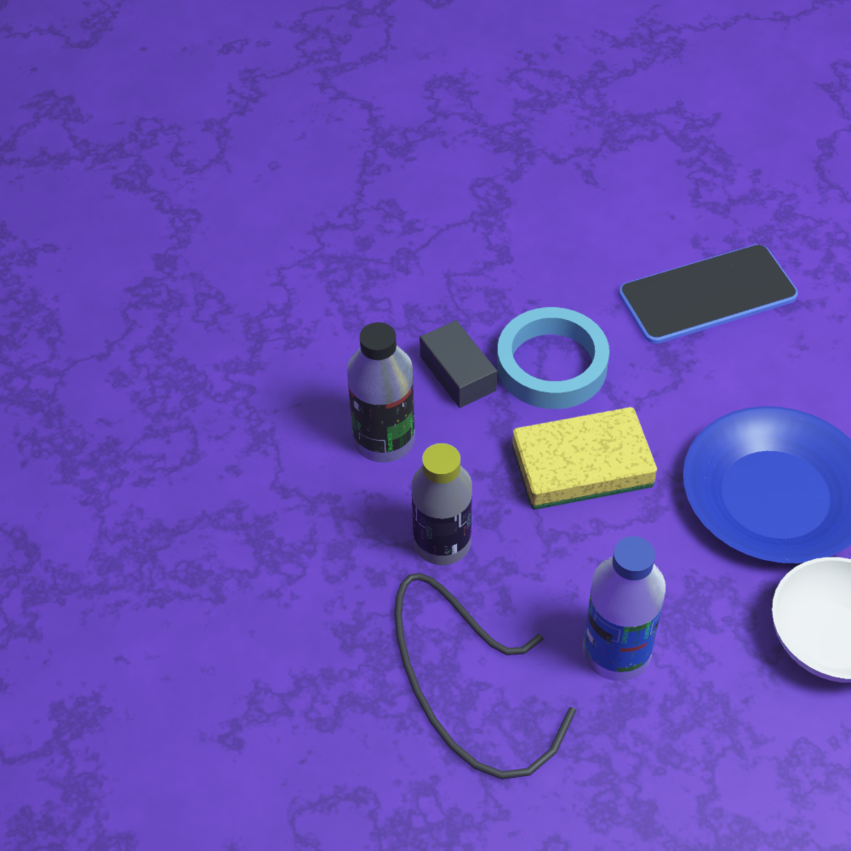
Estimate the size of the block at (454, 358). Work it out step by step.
Real size ~ 7.7 cm
Edges: (433, 330), (483, 396)
Size in pixels = sqrt((483 - 433)**2 + (396 - 330)**2) = 83 px
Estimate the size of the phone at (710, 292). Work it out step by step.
Real size ~ 15.9 cm
Edges: (631, 316), (783, 270)
Size in pixels = sqrt((783 - 631)**2 + (316 - 270)**2) = 159 px
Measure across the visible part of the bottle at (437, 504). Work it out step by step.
Real size ~ 4.7 cm
Edges: (412, 504), (471, 504)
Size in pixels = 471 - 412 = 59 px
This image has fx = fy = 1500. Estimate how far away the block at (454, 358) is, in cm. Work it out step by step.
Depth = focal length * real size / size in pixels = 1500 * 7.7 / 83 = 139.2 cm
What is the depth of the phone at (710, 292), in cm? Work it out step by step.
Depth = focal length * real size / size in pixels = 1500 * 15.9 / 159 = 150.0 cm
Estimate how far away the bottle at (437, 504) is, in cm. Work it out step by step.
Depth = focal length * real size / size in pixels = 1500 * 4.7 / 59 = 119.5 cm
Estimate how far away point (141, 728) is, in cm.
117.6
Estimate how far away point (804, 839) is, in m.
1.114
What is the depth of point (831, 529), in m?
1.266
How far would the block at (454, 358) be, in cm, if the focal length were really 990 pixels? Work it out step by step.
Depth = focal length * real size / size in pixels = 990 * 7.7 / 83 = 91.8 cm
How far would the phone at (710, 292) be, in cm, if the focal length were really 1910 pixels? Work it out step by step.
Depth = focal length * real size / size in pixels = 1910 * 15.9 / 159 = 191.0 cm
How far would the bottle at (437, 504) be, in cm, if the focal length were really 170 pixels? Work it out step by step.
Depth = focal length * real size / size in pixels = 170 * 4.7 / 59 = 13.5 cm
